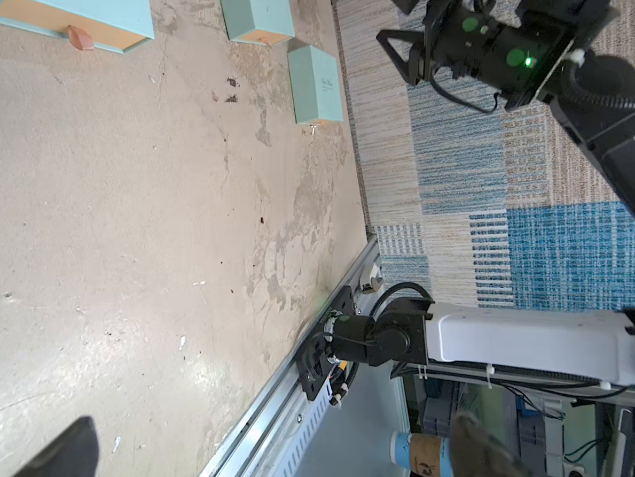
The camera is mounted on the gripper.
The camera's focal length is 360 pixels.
What's the z-distance of the spot at pixel x=602, y=341 from the camera? Report lengths in meters.
It's roughly 0.405m from the lens.

What's the z-distance of the spot at pixel x=324, y=341 from the camera? Report lengths in meters.
It's roughly 0.511m from the lens.

What's the z-distance of the spot at pixel x=462, y=201 from the camera? Report lengths in meters.
It's roughly 0.690m from the lens.

What's the z-distance of the spot at pixel x=95, y=401 from the camera? Report lengths in meters.
It's roughly 0.220m from the lens.

What's the z-distance of the spot at pixel x=188, y=212 from the camera? Report lengths in meters.
It's roughly 0.296m from the lens.

